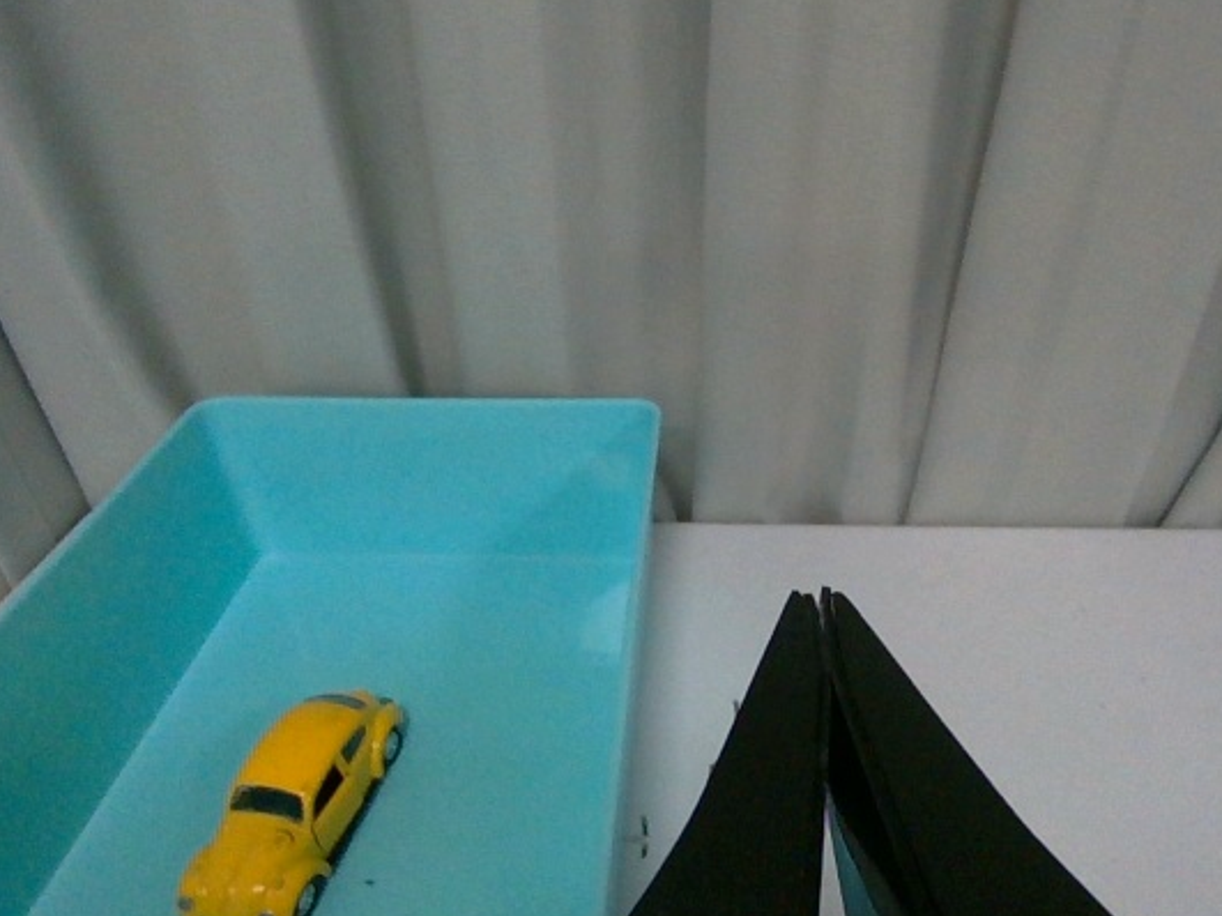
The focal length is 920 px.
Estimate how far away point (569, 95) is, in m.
0.397
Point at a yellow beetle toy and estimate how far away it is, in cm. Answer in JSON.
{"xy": [288, 848], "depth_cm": 33.9}
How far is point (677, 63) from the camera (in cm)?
40.2
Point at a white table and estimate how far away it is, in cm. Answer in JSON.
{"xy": [1179, 714], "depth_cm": 44.5}
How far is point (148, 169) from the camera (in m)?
0.424
